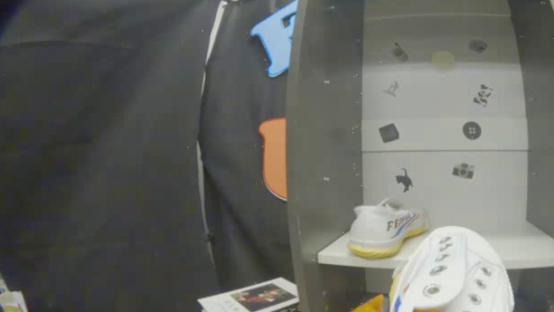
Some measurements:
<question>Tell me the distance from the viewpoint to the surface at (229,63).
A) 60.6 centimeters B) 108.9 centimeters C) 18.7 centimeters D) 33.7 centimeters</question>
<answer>B) 108.9 centimeters</answer>
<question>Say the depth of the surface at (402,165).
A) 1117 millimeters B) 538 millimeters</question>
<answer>B) 538 millimeters</answer>
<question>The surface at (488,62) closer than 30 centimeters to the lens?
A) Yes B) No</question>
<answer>B) No</answer>
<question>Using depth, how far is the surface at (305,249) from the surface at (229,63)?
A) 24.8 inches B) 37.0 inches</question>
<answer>B) 37.0 inches</answer>
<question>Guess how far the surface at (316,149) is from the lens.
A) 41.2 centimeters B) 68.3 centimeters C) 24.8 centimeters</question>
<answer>A) 41.2 centimeters</answer>
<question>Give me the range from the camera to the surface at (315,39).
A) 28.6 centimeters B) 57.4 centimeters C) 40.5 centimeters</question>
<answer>C) 40.5 centimeters</answer>
